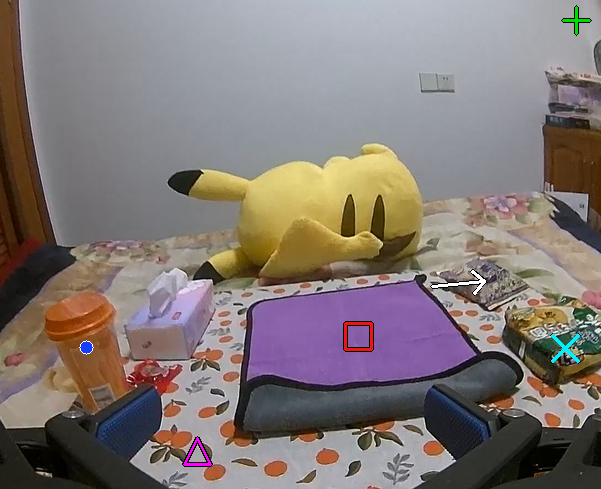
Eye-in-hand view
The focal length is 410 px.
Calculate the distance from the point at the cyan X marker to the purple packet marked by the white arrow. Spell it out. Twenty-three centimetres.
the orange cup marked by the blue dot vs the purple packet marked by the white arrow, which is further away The purple packet.
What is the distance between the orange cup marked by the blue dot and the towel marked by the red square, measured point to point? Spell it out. Thirty-five centimetres.
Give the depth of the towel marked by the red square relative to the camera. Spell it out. Fifty-four centimetres.
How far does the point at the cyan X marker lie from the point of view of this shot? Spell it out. Thirty-nine centimetres.
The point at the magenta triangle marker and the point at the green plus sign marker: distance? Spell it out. Two hundred fifty-five centimetres.
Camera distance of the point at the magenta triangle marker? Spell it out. Thirty-six centimetres.
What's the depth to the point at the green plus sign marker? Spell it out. One hundred sixty-three centimetres.
